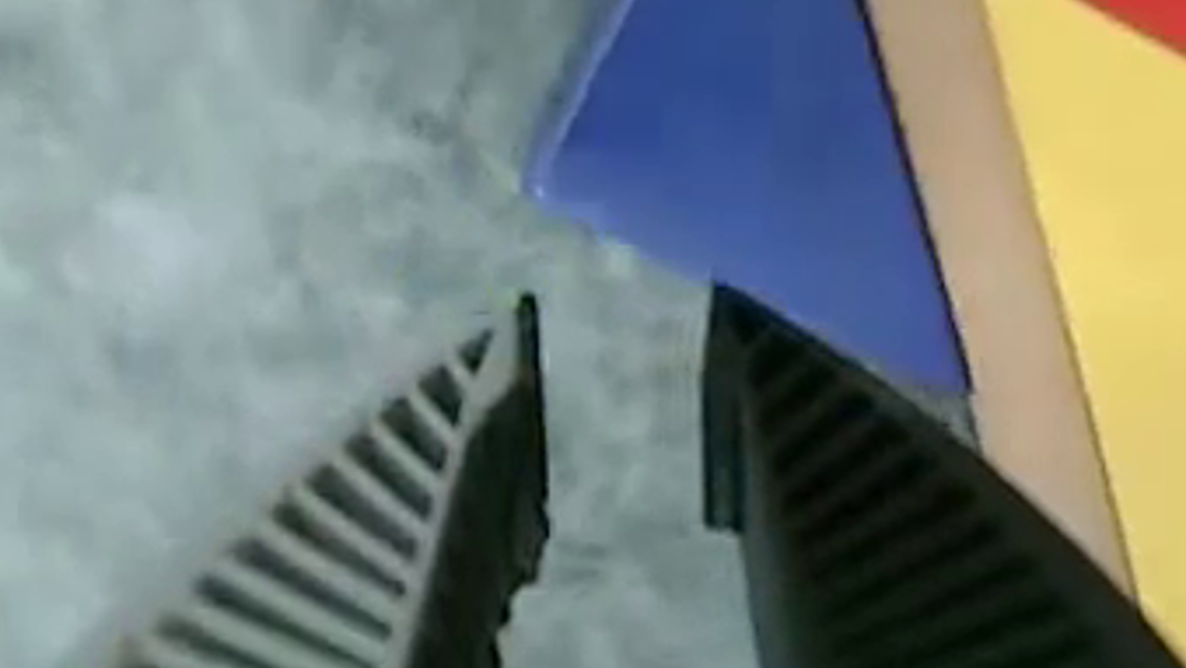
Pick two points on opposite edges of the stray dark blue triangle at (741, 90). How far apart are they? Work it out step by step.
Physical span ≈ 3.2 cm
Edges: (533, 148), (877, 53)
Span in pixels = sqrt((877 - 533)^2 + (148 - 53)^2) = 357 px
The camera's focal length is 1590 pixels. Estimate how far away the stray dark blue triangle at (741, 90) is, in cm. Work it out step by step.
Distance from the camera = focal length * physical span / span in pixels = 1590 * 3.2 / 357 = 14.3 cm
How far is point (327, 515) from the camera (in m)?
0.100
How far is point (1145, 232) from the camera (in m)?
0.147
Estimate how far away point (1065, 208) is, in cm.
14.6
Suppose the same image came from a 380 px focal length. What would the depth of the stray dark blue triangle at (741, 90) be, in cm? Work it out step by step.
Distance from the camera = focal length * physical span / span in pixels = 380 * 3.2 / 357 = 3.4 cm
